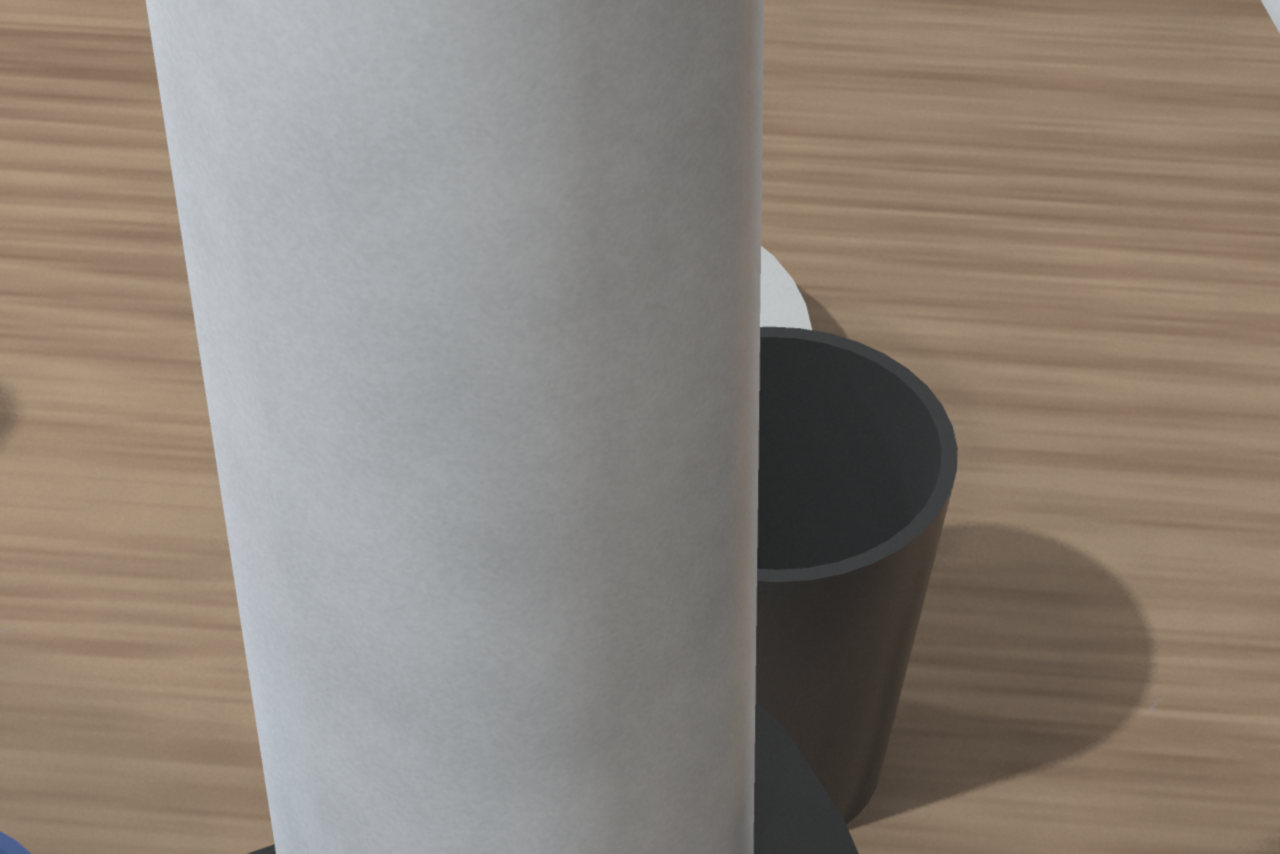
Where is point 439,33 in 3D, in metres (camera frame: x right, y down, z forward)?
(-0.019, -0.036, 0.283)

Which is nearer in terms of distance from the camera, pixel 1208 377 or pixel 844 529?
pixel 844 529

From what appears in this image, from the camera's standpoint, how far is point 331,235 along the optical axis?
0.30 metres

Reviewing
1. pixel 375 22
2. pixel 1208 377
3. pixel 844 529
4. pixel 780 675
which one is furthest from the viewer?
pixel 1208 377

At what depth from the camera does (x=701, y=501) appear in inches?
13.45

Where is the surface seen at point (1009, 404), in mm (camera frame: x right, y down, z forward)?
(84, -5, 698)

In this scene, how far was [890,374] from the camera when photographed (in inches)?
22.74

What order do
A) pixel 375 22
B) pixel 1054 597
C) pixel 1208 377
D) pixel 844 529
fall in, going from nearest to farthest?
pixel 375 22
pixel 844 529
pixel 1054 597
pixel 1208 377

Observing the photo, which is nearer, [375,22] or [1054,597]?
[375,22]

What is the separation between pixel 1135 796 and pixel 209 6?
1.218 ft

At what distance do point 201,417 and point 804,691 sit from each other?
19.3cm

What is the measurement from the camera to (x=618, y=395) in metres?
0.32

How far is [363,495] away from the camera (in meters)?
0.33

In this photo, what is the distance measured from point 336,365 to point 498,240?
26mm

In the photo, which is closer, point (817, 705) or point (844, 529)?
point (817, 705)

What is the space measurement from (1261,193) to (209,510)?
27.1 centimetres

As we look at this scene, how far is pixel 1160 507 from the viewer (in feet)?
2.21

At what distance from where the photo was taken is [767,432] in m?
0.60

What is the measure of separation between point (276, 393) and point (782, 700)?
25.8 centimetres

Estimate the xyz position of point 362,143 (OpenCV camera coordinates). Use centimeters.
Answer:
(-2.7, -2.7, 29.2)

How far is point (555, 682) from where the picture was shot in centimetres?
34.5

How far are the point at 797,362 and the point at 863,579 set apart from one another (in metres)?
0.06

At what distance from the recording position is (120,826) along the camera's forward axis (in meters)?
0.61
